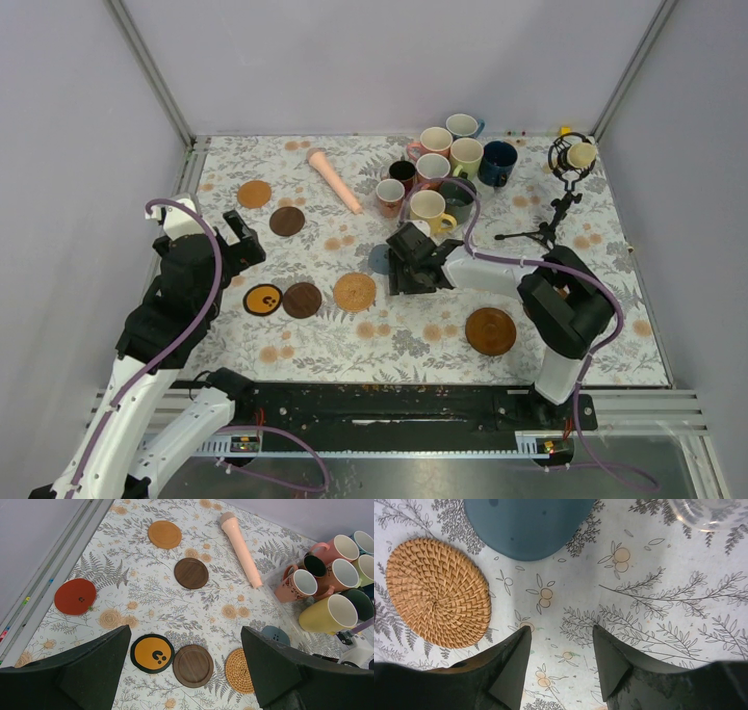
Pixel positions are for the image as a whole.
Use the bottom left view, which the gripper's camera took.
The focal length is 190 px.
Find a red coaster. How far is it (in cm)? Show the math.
Position in the image: (75, 596)
Edge pixels: (62, 613), (88, 580)
Apparent size = sqrt((88 - 62)^2 + (613 - 580)^2) = 42 px
Physical size: about 8.5 cm
Depth = focal length * physical size / apparent size = 190 * 8.5 / 42 = 38.5 cm
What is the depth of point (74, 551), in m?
0.453
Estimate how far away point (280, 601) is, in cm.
51.6
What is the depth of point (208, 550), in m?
0.527
